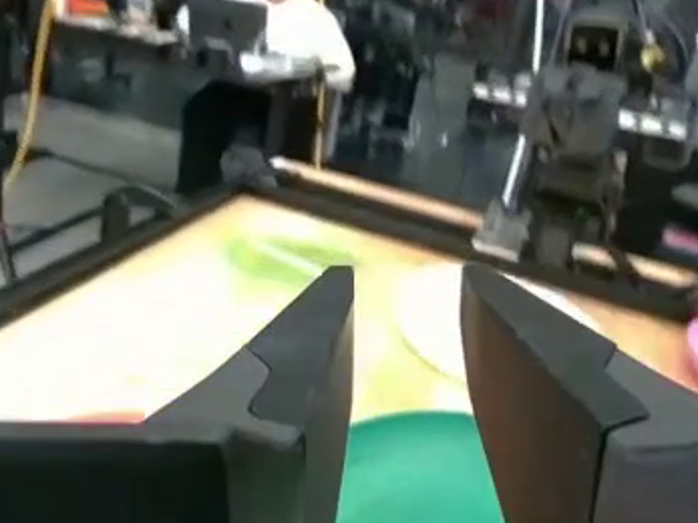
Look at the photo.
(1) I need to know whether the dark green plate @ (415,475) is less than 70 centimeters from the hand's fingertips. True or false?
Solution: true
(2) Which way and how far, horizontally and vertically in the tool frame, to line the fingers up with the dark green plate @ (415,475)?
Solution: 2.8 centimeters to the right, then 21.9 centimeters down
